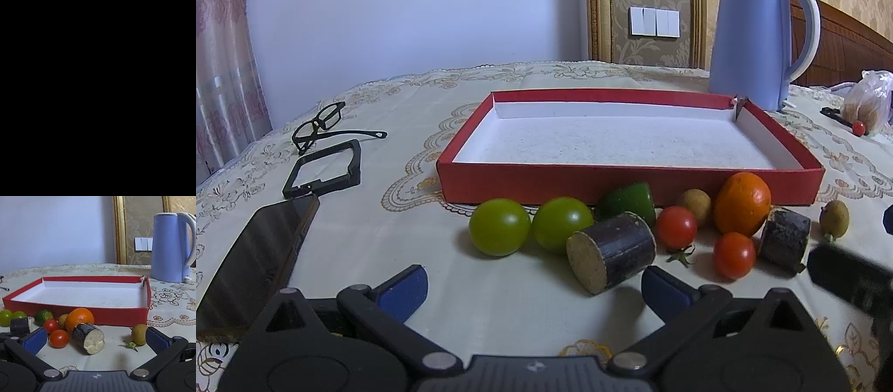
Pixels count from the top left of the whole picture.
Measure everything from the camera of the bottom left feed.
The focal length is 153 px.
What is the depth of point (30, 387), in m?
0.045
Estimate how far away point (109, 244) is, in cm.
107.0
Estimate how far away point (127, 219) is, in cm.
91.9
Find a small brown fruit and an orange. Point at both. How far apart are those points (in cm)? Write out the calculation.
Small brown fruit: at (139, 334), depth ≈ 18.9 cm
Orange: at (79, 319), depth ≈ 21.2 cm
Offset across the image ≈ 8.2 cm
Depth offset = 21.2 - 18.9 = 2.3 cm
Distance = √(offset across the image² + depth offset²) = √(8.2² + 2.3²) = 8.5 cm
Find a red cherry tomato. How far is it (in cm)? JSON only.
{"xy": [59, 338], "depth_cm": 19.6}
